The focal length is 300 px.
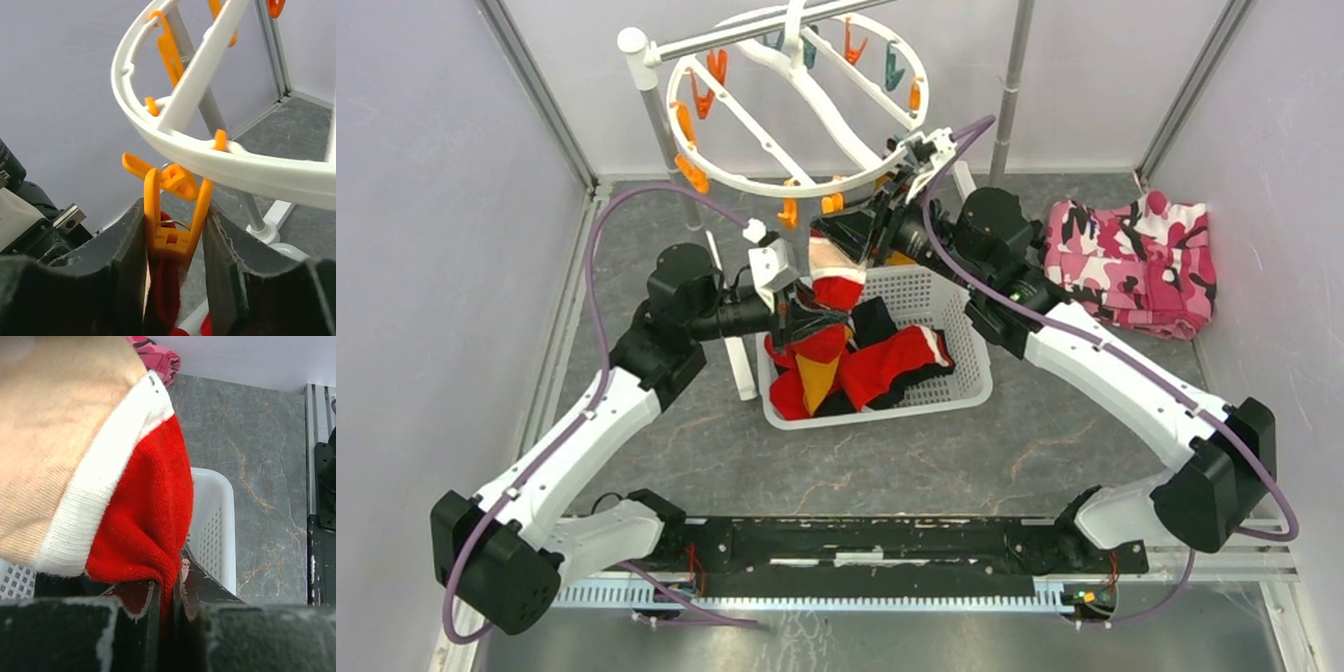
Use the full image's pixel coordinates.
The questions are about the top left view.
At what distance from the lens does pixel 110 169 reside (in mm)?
763

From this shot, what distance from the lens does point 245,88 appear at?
31.90 inches

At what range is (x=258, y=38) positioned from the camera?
755mm

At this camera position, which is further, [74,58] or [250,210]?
[74,58]

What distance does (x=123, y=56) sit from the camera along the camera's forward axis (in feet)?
0.704

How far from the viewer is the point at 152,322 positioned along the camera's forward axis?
0.118 meters

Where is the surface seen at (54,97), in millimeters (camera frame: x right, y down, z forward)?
(-232, -147, 631)

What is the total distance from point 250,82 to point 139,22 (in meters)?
0.627

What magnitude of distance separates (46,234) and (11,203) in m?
0.026

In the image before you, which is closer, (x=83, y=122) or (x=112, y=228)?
(x=112, y=228)

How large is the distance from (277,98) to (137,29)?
71.7 cm

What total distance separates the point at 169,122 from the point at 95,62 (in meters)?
0.546

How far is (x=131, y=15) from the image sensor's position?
616 mm

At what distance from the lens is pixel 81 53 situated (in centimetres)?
61.2

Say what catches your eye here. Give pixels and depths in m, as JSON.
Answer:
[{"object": "red sock", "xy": [167, 294], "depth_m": 0.121}, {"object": "orange clip", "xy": [152, 196], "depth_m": 0.125}]

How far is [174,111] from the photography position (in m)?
0.148

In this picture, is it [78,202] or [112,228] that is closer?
[112,228]

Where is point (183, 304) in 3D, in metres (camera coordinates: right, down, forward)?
(0.028, 0.239, 0.525)
